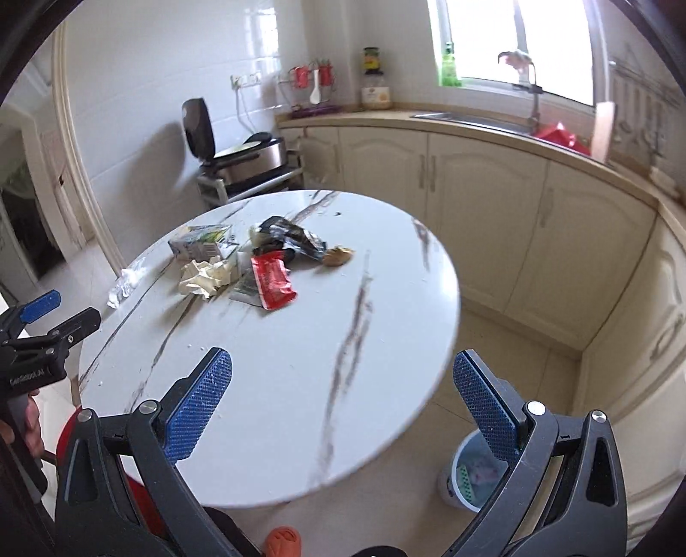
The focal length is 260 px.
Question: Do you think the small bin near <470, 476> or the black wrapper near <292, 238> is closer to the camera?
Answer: the black wrapper

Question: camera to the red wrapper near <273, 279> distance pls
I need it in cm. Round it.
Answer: approx. 29 cm

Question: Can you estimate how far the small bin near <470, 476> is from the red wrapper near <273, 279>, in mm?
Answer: approx. 762 mm

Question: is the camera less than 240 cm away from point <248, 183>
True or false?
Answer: true

